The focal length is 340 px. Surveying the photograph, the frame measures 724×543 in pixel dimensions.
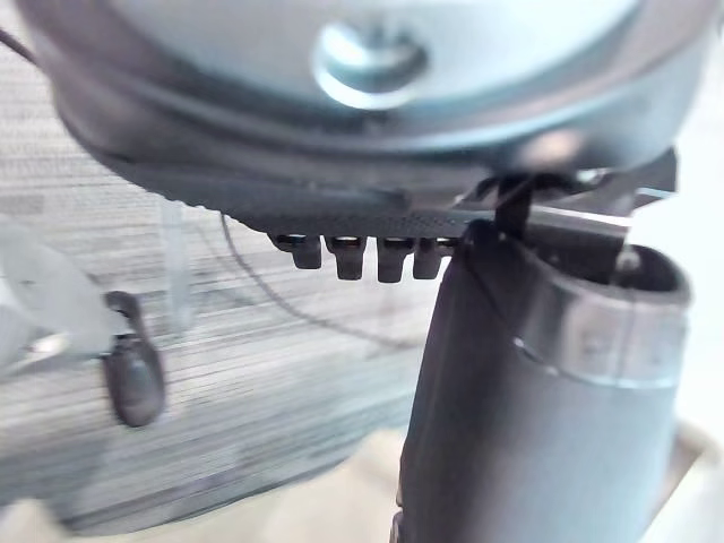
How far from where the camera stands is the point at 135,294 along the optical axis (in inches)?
20.60

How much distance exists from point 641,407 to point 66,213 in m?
0.66

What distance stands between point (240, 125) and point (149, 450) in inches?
26.62

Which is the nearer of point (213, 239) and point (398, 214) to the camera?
point (398, 214)

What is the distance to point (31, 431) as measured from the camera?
1.580 ft

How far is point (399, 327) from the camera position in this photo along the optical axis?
720mm

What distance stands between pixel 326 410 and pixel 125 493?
34.4 centimetres

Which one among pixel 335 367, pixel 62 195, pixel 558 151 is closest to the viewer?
pixel 558 151

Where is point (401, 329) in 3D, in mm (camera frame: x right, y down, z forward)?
(51, 87, 721)

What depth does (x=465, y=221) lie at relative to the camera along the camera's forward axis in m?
0.08

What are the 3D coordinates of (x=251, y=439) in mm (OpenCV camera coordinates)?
(-226, 270, 606)

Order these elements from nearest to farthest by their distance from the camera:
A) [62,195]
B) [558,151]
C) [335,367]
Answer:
[558,151]
[62,195]
[335,367]

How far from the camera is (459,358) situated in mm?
59

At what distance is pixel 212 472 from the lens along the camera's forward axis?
0.59m

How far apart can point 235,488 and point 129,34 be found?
2.375 feet

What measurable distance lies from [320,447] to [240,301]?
325 millimetres

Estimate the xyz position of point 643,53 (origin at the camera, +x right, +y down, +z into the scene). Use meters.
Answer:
(0.031, -0.027, 0.038)

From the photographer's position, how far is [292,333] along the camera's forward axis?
630 mm

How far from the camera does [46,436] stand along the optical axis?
49.1 centimetres

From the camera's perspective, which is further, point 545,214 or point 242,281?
point 242,281

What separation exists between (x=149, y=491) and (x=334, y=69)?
727mm

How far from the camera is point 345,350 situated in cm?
67.2

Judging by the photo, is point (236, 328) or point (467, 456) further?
point (236, 328)
